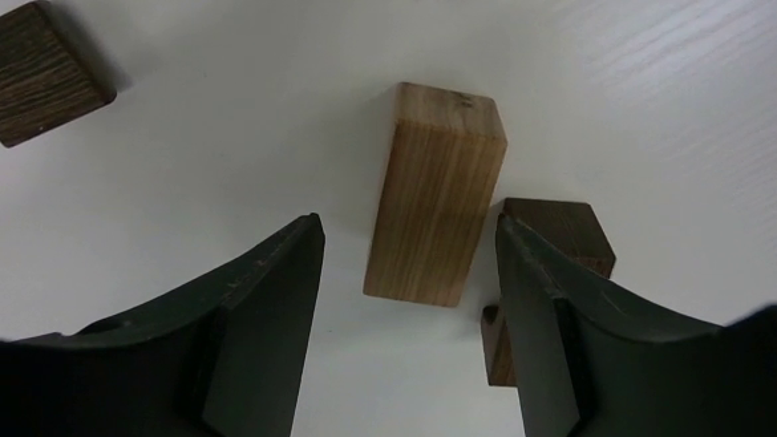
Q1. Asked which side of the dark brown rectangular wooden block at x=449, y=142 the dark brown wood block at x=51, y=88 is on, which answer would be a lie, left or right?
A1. Right.

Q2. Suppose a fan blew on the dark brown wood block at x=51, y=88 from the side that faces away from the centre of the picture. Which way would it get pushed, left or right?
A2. Right.

